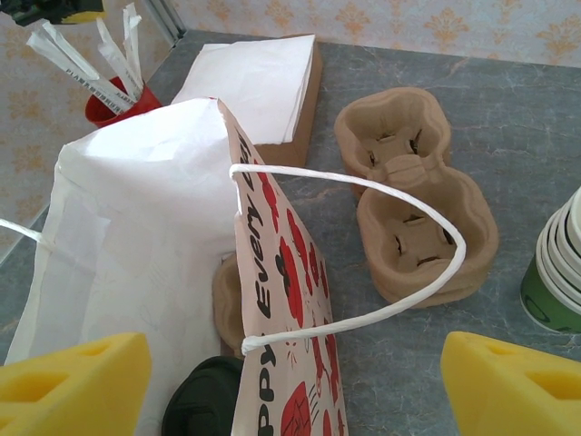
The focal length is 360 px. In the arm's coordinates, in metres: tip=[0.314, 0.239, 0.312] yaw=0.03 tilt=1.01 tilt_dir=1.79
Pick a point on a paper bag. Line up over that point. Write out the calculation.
Paper bag: pixel (291, 390)
Where the gripper would land: (381, 400)
Gap right in the image ≈ -0.029 m
Gap up in the image ≈ -0.003 m
Image right, in the arm's axes = (cos(yaw), sin(yaw)) = (cos(0.03), sin(0.03)) = (1.000, 0.030)
Image up, in the arm's axes = (-sin(yaw), cos(yaw)) = (-0.030, 1.000)
Move = gap right × image right + gap up × image up = -0.029 × (1.000, 0.030) + (-0.003) × (-0.030, 1.000) = (-0.029, -0.004) m
Target = tip + move = (0.314, 0.239) + (-0.029, -0.004) = (0.285, 0.235) m
Length of the move = √((-0.029)² + (-0.004)²) = 0.029 m
Lined up to begin with (within 0.02 m)? 0.029 ≥ 0.02, so no
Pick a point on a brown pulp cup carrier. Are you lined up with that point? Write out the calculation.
Brown pulp cup carrier: pixel (392, 132)
Where the gripper would land: (381, 400)
Gap right in the image ≈ 0.050 m
Gap up in the image ≈ 0.264 m
Image right, in the arm's axes = (cos(yaw), sin(yaw)) = (cos(0.03), sin(0.03)) = (1.000, 0.030)
Image up, in the arm's axes = (-sin(yaw), cos(yaw)) = (-0.030, 1.000)
Move = gap right × image right + gap up × image up = 0.050 × (1.000, 0.030) + 0.264 × (-0.030, 1.000) = (0.042, 0.266) m
Target = tip + move = (0.314, 0.239) + (0.042, 0.266) = (0.356, 0.505) m
Length of the move = √(0.042² + 0.266²) = 0.269 m
Lined up (within 0.02 m)? 0.269 ≥ 0.02, so no
